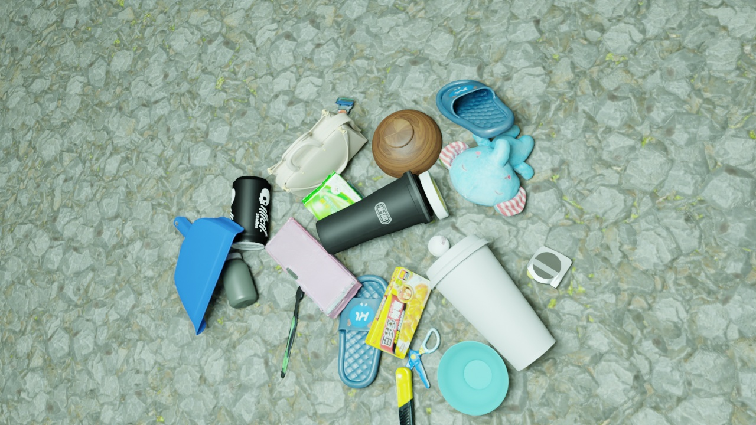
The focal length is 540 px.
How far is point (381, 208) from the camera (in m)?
0.98
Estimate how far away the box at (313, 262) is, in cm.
107.5
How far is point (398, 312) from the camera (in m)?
0.98
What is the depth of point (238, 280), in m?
1.10
